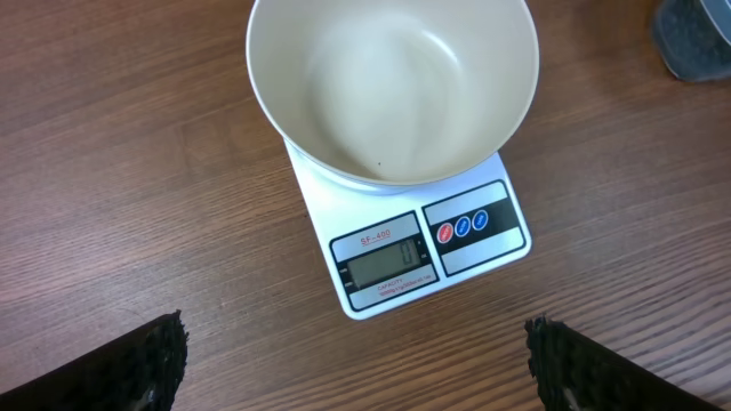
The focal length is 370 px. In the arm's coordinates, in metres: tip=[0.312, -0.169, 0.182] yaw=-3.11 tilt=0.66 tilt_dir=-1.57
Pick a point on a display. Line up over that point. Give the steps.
Display: at (392, 260)
Spot straight below the gripper: (358, 303)
Offset right in the image: about 0.024 m
Offset up in the image: about 0.030 m
Image right, in the arm's axes = (cos(yaw), sin(yaw)) = (cos(-3.11), sin(-3.11)) = (-1.000, -0.032)
Image up, in the arm's axes = (-sin(yaw), cos(yaw)) = (0.032, -1.000)
Move = offset right * image right + offset up * image up = 0.024 * (-1.000, -0.032) + 0.030 * (0.032, -1.000) = (-0.023, -0.031) m
Goal = tip + move = (0.312, -0.169) + (-0.023, -0.031) = (0.289, -0.200) m
Distance to move = sqrt((-0.023)^2 + (-0.031)^2) = 0.039 m
Lined up before moving (within 0.02 m)? 0.039 >= 0.02, so no
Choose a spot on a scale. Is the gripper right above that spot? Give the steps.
Scale: at (409, 240)
Spot straight below the gripper: (358, 303)
Offset right in the image: about 0.036 m
Offset up in the image: about 0.046 m
Image right, in the arm's axes = (cos(yaw), sin(yaw)) = (cos(-3.11), sin(-3.11)) = (-1.000, -0.032)
Image up, in the arm's axes = (-sin(yaw), cos(yaw)) = (0.032, -1.000)
Move = offset right * image right + offset up * image up = 0.036 * (-1.000, -0.032) + 0.046 * (0.032, -1.000) = (-0.035, -0.047) m
Goal = tip + move = (0.312, -0.169) + (-0.035, -0.047) = (0.277, -0.216) m
Distance to move = sqrt((-0.035)^2 + (-0.047)^2) = 0.059 m
Lined up (within 0.02 m)? 0.059 >= 0.02, so no
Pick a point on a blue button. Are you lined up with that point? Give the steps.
Blue button: at (463, 224)
Spot straight below the gripper: (358, 303)
Offset right in the image: about 0.078 m
Offset up in the image: about 0.058 m
Image right, in the arm's axes = (cos(yaw), sin(yaw)) = (cos(-3.11), sin(-3.11)) = (-1.000, -0.032)
Image up, in the arm's axes = (-sin(yaw), cos(yaw)) = (0.032, -1.000)
Move = offset right * image right + offset up * image up = 0.078 * (-1.000, -0.032) + 0.058 * (0.032, -1.000) = (-0.076, -0.060) m
Goal = tip + move = (0.312, -0.169) + (-0.076, -0.060) = (0.236, -0.229) m
Distance to move = sqrt((-0.076)^2 + (-0.060)^2) = 0.097 m
Lined up (within 0.02 m)? 0.097 >= 0.02, so no
